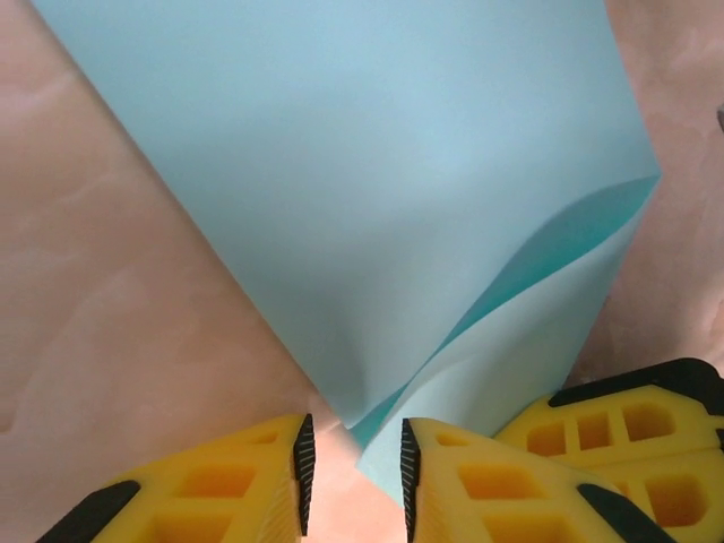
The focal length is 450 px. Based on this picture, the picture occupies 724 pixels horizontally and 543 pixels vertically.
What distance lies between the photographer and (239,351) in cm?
8.8

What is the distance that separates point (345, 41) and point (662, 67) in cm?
9.1

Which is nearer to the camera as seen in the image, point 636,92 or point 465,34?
point 465,34

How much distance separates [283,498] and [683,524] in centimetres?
8.1

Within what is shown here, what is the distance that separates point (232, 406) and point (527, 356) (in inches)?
3.14

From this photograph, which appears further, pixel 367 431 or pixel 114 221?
pixel 367 431

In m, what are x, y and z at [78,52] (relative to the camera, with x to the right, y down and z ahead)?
(-0.041, -0.033, 0.065)

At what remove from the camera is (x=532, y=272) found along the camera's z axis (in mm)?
116

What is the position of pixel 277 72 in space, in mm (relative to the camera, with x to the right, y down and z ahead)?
(-13, -35, 77)

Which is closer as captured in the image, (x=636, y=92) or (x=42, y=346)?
(x=42, y=346)

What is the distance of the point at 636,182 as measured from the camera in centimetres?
12.4

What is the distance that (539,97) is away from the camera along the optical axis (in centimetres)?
10.2

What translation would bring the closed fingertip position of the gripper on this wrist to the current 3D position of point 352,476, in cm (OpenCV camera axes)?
(-0.1, 1.5, 1.4)

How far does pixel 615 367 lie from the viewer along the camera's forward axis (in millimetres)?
142

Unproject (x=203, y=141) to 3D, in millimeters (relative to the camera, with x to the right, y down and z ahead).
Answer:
(-26, -23, 75)

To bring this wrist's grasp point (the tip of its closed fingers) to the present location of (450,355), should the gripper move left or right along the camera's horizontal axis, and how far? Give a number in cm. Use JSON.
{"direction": "right", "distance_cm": 2.3}

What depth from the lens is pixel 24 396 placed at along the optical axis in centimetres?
7.4

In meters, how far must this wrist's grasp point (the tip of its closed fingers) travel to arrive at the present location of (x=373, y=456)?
0.019

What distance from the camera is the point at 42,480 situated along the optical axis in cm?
7.8

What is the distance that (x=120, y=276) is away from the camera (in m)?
0.075

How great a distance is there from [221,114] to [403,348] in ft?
0.207

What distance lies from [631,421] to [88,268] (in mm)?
123

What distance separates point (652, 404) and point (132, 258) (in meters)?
0.117

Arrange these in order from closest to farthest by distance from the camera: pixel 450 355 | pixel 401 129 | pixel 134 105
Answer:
pixel 134 105
pixel 401 129
pixel 450 355

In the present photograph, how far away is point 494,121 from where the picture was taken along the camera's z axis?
0.325ft

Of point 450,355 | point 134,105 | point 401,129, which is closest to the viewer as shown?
point 134,105

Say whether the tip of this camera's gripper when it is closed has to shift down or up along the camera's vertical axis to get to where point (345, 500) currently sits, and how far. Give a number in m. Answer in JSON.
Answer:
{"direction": "down", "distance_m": 0.021}
